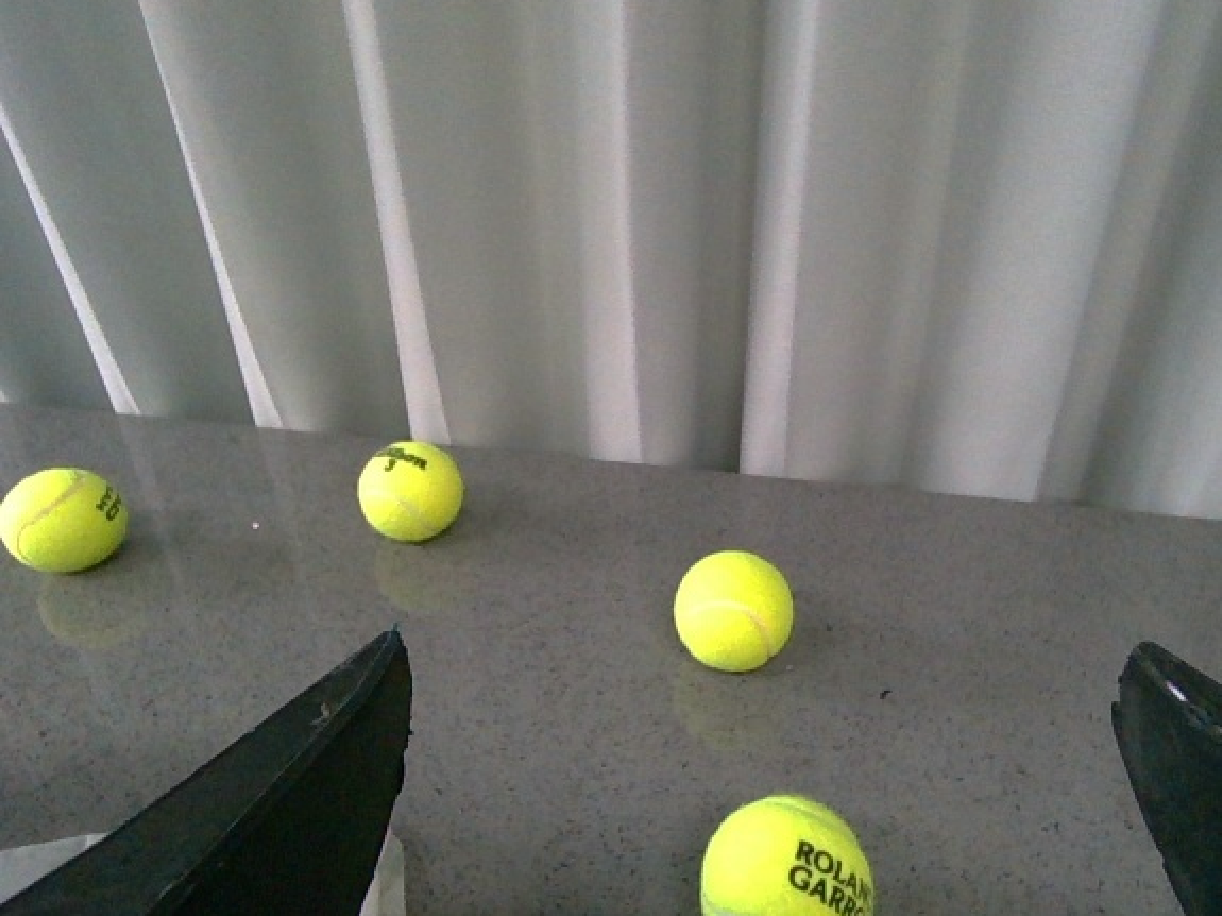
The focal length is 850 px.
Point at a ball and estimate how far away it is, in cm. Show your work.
Position in the image: (787, 895)
Opposite edges: (702, 883), (872, 883)
Size in pixels = 872 - 702 = 170 px
True size ≈ 6.4 cm
Depth = focal length * true size / size in pixels = 850 * 6.4 / 170 = 32.0 cm
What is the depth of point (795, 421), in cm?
64.7
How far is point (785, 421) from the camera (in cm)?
64.6
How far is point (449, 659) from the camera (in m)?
0.490
